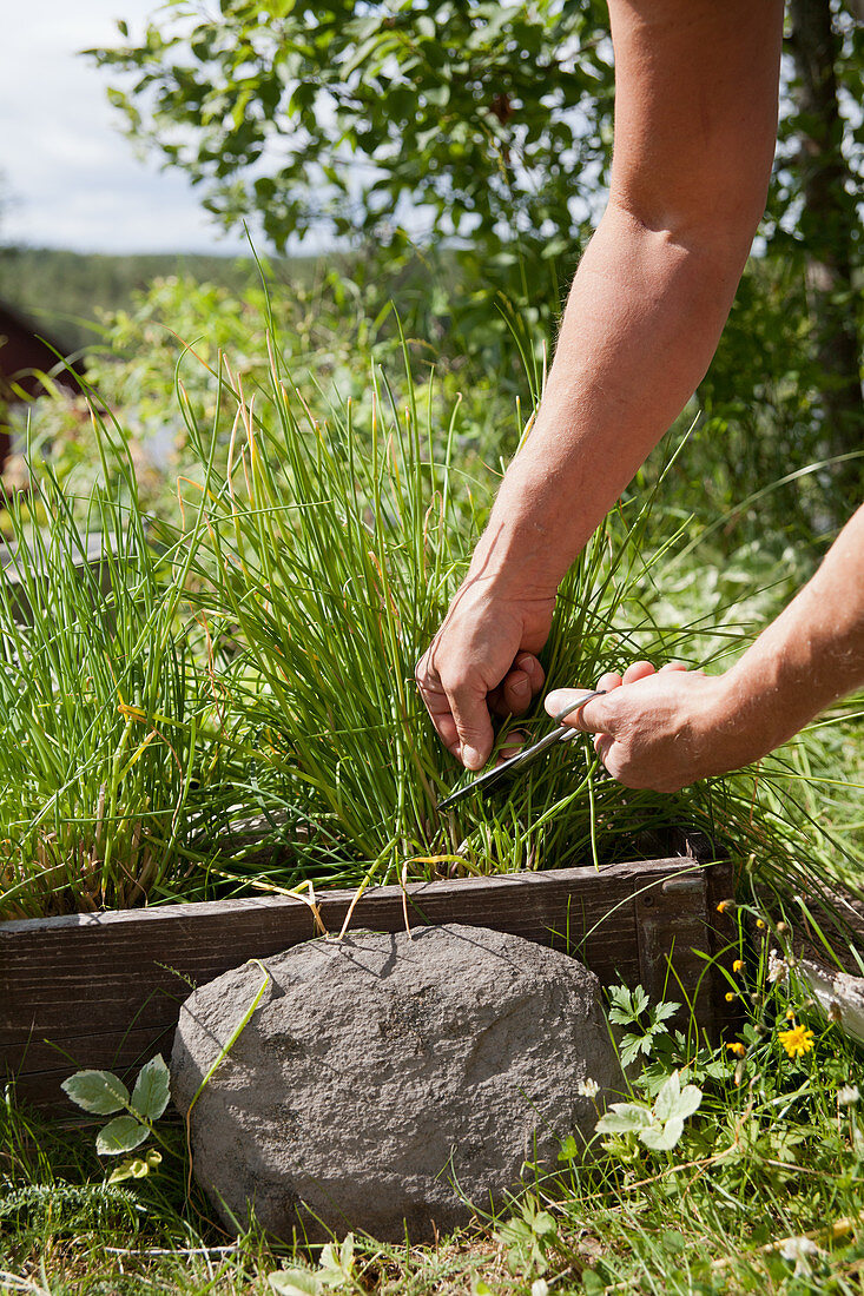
The distance of the scissors at (523, 754) from the grey stone at (389, 1080) is about 25 cm.
The breadth of the grey stone is about 30 cm.
The grey stone has a depth from the camera of 88 cm.
